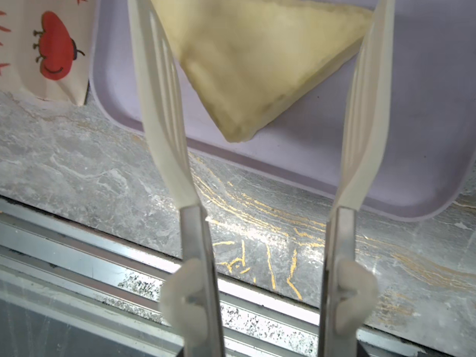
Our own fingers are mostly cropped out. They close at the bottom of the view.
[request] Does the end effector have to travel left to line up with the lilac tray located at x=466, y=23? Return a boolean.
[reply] false
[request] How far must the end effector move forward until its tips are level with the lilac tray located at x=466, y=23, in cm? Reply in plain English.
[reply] The forward distance from the fingertips along the tool axis to the lilac tray located at x=466, y=23 is 13.7 centimeters.
